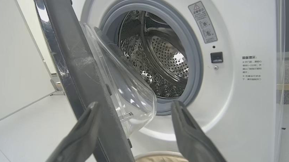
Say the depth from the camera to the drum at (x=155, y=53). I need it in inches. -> 33.8 in.
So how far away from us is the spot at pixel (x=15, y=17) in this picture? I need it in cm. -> 173.7 cm.
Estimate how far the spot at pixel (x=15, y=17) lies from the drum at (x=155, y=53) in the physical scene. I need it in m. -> 1.751 m.
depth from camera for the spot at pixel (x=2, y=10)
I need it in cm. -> 164.1 cm.
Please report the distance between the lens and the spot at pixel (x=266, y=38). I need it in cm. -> 28.3 cm.
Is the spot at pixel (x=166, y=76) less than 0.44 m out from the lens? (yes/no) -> No.
